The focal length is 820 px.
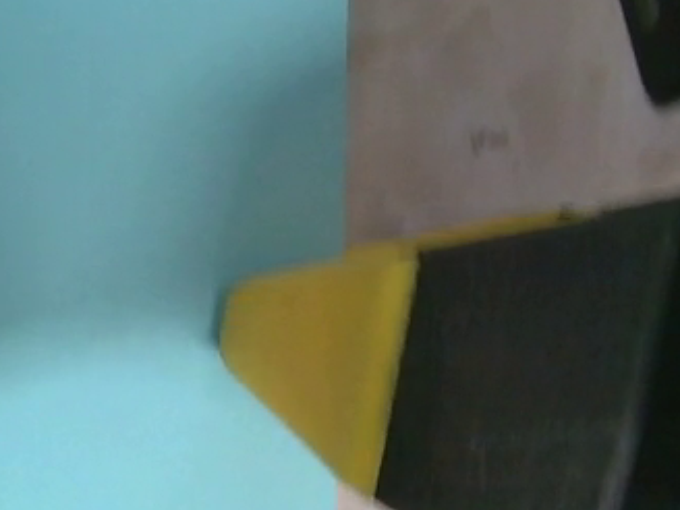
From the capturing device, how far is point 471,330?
115mm

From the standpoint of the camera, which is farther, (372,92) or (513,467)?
(372,92)

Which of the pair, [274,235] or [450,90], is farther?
[450,90]

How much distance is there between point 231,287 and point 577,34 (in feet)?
0.421

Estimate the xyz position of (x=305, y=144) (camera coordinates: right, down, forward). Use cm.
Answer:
(-0.7, -2.2, 16.3)

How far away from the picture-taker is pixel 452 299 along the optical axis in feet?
0.378

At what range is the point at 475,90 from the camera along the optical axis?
20.4cm

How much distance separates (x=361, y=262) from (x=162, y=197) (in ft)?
0.141

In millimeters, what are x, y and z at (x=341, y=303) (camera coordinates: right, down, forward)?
(0, 7, 122)

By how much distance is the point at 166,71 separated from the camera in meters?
0.143

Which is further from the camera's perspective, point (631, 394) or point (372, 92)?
point (372, 92)

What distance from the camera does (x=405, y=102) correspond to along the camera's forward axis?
188 millimetres

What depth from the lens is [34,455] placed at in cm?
13.0

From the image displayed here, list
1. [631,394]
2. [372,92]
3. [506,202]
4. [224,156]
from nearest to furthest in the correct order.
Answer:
[631,394], [224,156], [372,92], [506,202]

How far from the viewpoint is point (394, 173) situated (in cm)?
18.8

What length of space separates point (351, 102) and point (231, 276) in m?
0.048

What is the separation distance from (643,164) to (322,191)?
13.3 centimetres

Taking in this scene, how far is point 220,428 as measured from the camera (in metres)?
0.160

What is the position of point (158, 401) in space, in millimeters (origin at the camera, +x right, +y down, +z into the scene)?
(-34, 27, 150)

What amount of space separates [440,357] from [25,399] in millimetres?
69

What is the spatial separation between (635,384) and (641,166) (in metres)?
0.162

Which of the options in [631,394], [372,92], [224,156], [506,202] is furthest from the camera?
[506,202]

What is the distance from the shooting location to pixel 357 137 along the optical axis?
0.587ft
